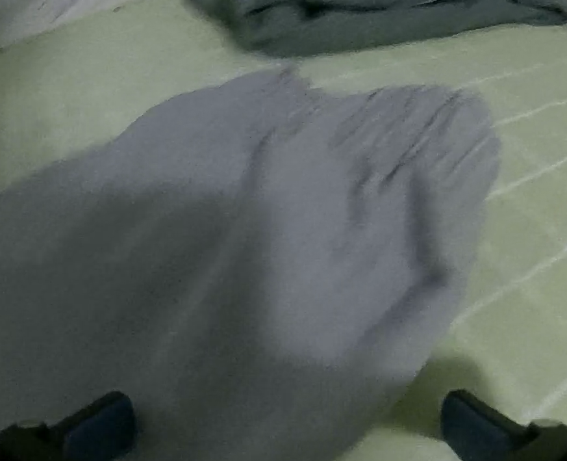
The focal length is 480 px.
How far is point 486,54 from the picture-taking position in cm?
33.5

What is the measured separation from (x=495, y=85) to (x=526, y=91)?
2.3 centimetres

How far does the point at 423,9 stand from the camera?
13.71 inches

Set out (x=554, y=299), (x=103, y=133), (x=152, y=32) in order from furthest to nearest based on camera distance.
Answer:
(x=152, y=32), (x=103, y=133), (x=554, y=299)

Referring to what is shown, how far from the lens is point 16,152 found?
28.9cm

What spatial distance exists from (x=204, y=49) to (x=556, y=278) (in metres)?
0.304

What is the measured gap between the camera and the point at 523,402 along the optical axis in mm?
142

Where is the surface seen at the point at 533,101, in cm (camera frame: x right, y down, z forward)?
(16.5, -8.9, 28.2)

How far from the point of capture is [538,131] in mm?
256

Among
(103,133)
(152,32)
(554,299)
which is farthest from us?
(152,32)

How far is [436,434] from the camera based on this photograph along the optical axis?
138 mm

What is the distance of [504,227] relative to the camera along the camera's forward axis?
7.93 inches

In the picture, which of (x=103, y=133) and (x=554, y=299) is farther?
(x=103, y=133)

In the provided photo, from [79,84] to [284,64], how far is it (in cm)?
16.4

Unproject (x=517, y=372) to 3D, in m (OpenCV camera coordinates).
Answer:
(0.083, 0.049, 0.151)

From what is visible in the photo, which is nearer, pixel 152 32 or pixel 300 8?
pixel 300 8

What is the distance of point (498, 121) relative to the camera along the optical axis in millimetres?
264

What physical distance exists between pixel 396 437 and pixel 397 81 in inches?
9.33

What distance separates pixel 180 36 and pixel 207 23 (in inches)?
1.22

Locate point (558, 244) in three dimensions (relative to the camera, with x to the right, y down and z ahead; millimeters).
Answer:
(124, 4, 192)

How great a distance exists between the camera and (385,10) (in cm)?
33.6

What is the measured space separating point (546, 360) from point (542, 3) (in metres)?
0.397
